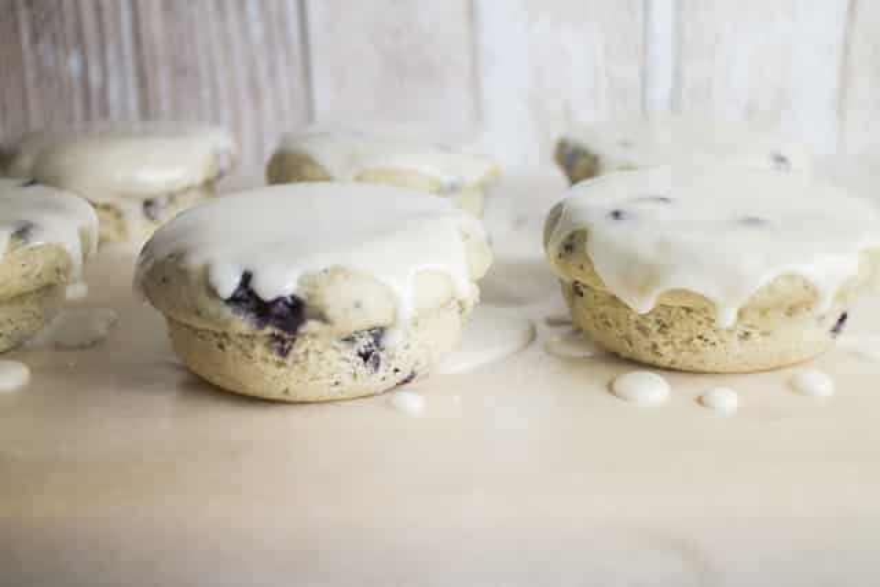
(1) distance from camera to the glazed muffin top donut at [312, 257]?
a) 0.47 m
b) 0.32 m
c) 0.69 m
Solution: b
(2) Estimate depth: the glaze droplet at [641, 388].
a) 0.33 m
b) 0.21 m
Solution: a
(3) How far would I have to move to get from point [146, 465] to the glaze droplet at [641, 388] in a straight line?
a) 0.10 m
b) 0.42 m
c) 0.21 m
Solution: a
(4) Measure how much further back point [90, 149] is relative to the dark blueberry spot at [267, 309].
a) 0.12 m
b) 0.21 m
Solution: a
